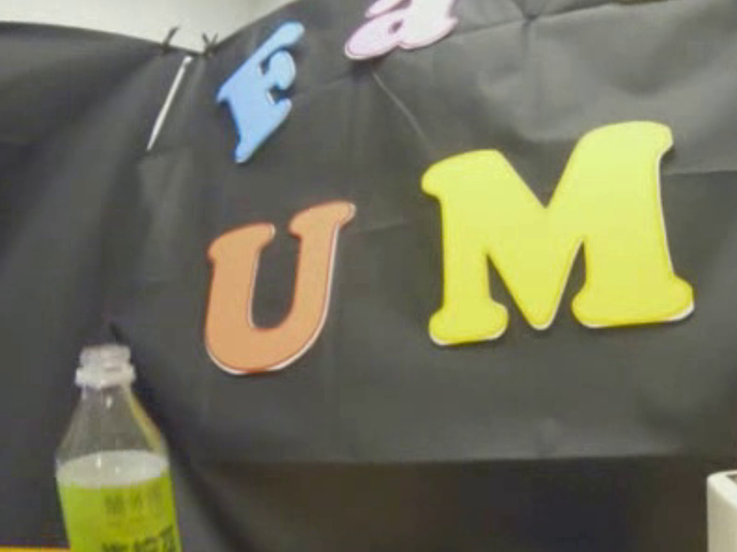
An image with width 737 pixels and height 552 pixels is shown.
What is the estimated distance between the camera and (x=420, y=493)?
735 millimetres

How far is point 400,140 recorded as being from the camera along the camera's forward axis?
0.962 metres

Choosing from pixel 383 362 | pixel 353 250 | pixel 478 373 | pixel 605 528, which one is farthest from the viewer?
pixel 353 250

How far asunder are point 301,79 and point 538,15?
1.611 ft

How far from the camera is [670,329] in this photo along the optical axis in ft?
2.026

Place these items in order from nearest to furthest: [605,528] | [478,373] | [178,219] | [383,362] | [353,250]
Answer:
[605,528], [478,373], [383,362], [353,250], [178,219]

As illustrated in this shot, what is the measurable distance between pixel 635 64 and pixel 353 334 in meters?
0.604

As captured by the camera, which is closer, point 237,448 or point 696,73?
point 696,73

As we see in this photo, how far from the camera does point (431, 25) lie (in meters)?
1.032

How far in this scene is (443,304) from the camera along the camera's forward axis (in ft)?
2.667

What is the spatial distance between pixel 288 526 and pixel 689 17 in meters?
1.069

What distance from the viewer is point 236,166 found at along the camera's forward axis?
3.933 feet

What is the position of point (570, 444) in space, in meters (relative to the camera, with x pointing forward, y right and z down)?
(0.645, 0.237, 0.226)

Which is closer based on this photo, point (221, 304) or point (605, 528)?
point (605, 528)

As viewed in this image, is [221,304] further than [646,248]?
Yes

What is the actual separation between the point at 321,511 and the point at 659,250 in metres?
0.624

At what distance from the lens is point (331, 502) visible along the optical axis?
2.657 feet

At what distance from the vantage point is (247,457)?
920 mm

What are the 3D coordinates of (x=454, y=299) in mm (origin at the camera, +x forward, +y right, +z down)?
(805, 117, 37)

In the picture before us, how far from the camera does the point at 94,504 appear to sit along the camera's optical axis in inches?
9.18

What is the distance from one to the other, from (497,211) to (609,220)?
160 millimetres

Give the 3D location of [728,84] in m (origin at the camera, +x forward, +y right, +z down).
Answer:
(0.661, 0.431, -0.329)

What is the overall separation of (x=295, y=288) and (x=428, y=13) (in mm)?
630
